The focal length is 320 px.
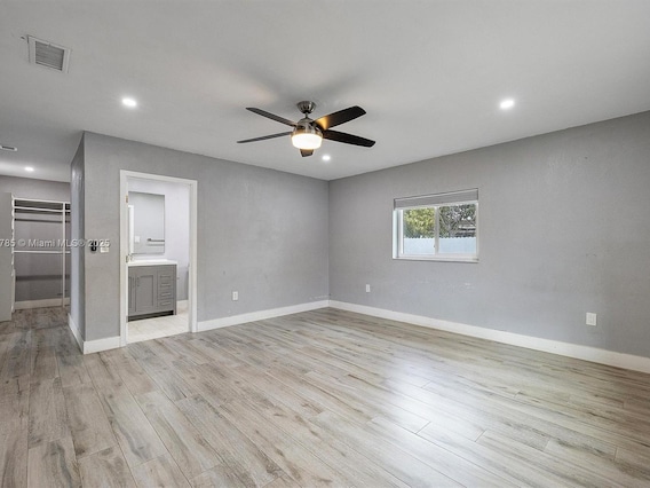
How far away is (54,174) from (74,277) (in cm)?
269

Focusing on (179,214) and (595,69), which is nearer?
(595,69)

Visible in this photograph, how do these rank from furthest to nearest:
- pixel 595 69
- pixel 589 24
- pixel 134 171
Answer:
1. pixel 134 171
2. pixel 595 69
3. pixel 589 24

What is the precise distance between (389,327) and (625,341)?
257cm

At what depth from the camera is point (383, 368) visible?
10.3 feet

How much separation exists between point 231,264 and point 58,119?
2579 millimetres

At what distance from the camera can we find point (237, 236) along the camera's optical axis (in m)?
4.94

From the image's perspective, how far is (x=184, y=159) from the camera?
437 cm

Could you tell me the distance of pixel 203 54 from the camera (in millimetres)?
2128

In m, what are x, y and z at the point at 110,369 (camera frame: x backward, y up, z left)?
(-3.16, -1.24, 2.12)

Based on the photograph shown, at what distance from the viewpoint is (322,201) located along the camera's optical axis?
20.1ft

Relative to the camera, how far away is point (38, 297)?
20.5 feet

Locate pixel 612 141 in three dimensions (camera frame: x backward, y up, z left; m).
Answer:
(-3.17, 1.04, -2.92)

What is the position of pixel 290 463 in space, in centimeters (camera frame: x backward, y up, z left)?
(-179, -124, 20)

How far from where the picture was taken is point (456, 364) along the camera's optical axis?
3.20 metres

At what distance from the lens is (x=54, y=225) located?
6.40 m

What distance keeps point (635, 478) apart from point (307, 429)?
5.96ft

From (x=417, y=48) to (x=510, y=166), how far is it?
98.0 inches

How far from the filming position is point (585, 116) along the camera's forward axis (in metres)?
3.09

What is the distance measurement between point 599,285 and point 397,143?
265 cm

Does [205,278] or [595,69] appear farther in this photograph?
[205,278]

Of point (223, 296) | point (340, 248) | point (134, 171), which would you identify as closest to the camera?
point (134, 171)

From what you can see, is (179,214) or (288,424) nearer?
(288,424)
